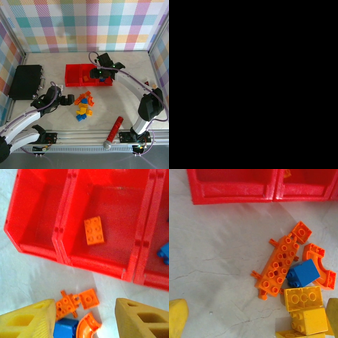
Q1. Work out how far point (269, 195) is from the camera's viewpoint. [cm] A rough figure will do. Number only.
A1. 21

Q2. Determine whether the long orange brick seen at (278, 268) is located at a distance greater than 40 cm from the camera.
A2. No.

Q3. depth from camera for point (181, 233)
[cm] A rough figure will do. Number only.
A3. 20

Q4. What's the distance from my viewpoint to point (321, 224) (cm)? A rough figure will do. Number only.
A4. 28

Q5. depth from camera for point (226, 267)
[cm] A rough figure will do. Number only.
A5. 20

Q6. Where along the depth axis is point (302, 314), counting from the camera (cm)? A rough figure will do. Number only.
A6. 19

